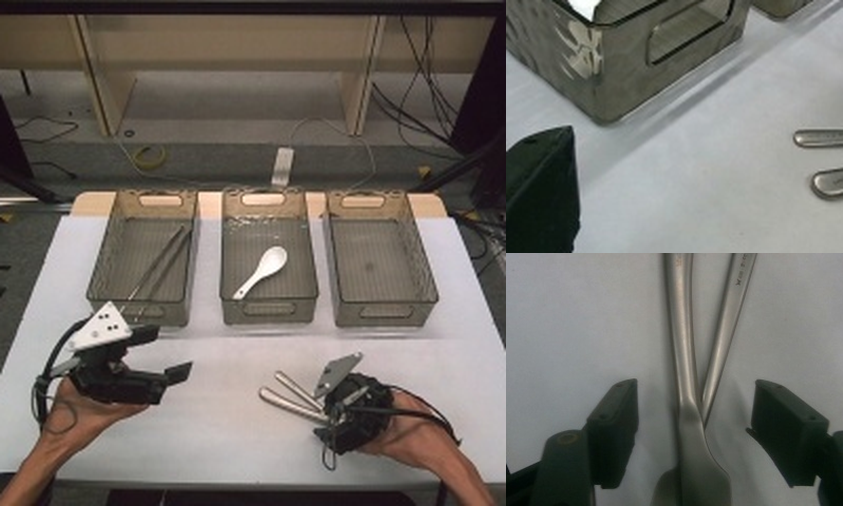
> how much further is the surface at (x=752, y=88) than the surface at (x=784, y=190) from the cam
5.6 cm.
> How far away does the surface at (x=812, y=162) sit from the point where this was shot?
26.8 cm.
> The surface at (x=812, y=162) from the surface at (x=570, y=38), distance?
16.2 cm.
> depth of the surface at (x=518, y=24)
27.4 cm.
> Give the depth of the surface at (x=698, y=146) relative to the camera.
26.9 cm.
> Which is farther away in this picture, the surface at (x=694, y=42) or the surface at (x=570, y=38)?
The surface at (x=694, y=42).
